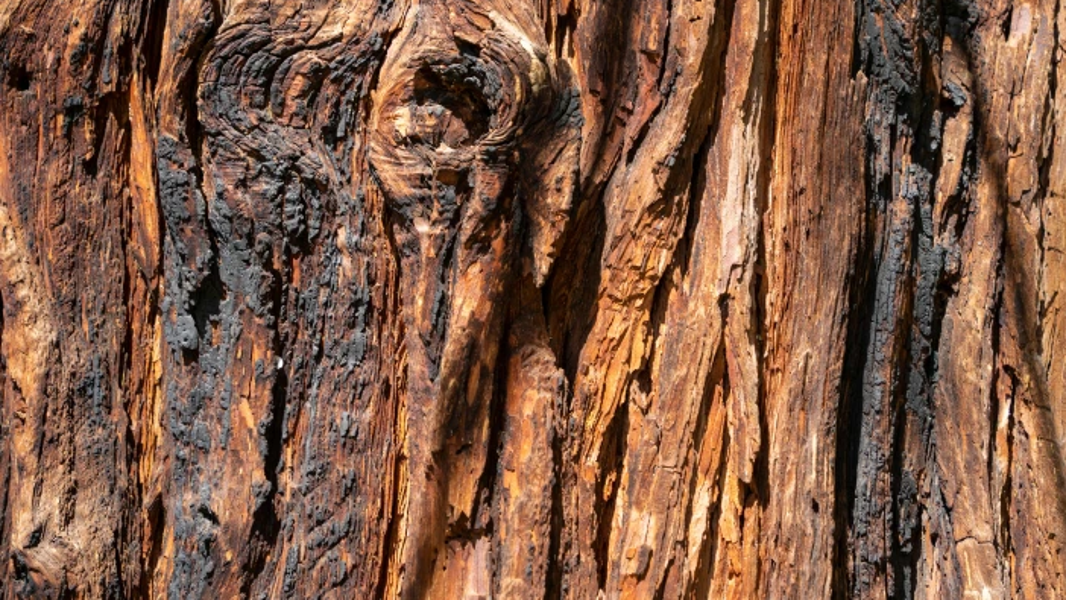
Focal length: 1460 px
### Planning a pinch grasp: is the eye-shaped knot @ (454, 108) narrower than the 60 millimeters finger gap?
No.

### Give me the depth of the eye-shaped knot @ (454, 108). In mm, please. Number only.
1012

